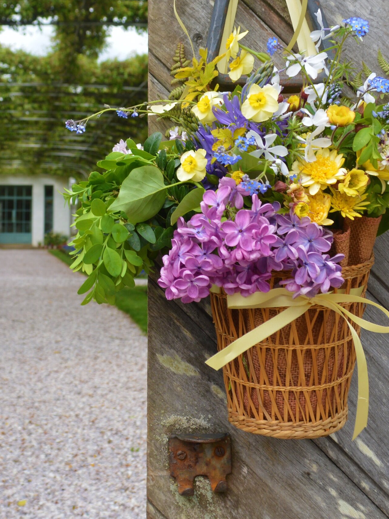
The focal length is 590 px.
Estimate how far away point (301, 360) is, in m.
0.910
